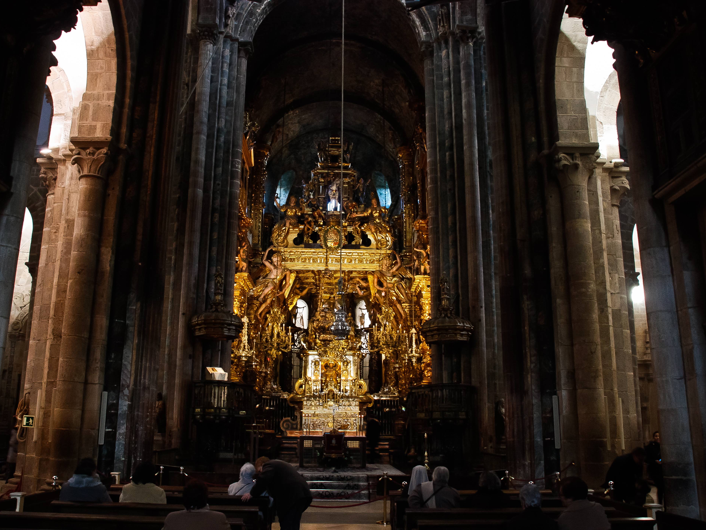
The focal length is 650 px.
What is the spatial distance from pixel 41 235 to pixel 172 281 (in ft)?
12.9

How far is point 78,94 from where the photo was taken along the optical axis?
12079 mm

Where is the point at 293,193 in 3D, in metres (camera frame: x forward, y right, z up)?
(31.45, -2.89, 3.49)

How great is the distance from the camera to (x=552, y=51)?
33.2ft

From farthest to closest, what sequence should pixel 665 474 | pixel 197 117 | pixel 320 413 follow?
pixel 320 413 > pixel 197 117 > pixel 665 474

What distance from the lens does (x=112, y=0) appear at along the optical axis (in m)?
9.54

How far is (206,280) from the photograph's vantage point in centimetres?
1594

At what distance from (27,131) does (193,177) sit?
8.61 metres

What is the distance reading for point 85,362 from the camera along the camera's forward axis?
8921 mm

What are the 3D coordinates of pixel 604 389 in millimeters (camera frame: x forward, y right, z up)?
(9260, 3569, -1771)

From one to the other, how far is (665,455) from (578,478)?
8.47ft

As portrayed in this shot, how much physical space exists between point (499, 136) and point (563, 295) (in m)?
2.93

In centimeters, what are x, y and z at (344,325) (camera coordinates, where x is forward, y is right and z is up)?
(2025, -27, -190)

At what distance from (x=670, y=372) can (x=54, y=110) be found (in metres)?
13.7

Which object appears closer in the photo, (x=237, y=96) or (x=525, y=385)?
(x=525, y=385)

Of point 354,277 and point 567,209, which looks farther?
point 354,277

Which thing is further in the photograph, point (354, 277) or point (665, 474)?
point (354, 277)

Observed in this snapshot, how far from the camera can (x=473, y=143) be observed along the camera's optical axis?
52.4 feet

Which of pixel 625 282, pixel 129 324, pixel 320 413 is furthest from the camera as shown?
pixel 320 413

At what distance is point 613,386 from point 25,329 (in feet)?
59.3

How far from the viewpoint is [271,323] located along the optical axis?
24038mm

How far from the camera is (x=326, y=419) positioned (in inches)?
834

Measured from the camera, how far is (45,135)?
1778 centimetres
